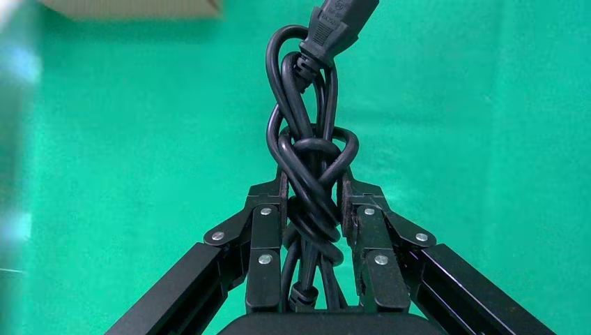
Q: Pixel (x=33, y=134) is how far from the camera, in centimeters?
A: 33.6 centimeters
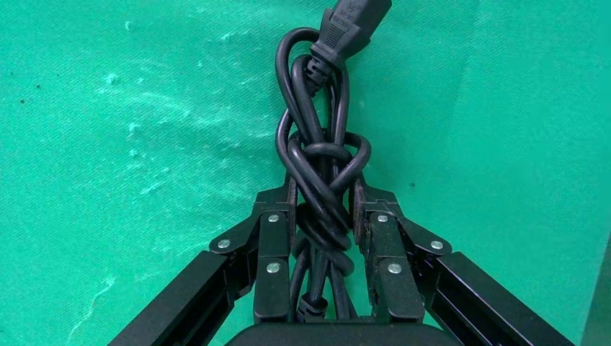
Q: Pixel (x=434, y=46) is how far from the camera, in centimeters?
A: 18.2 centimeters
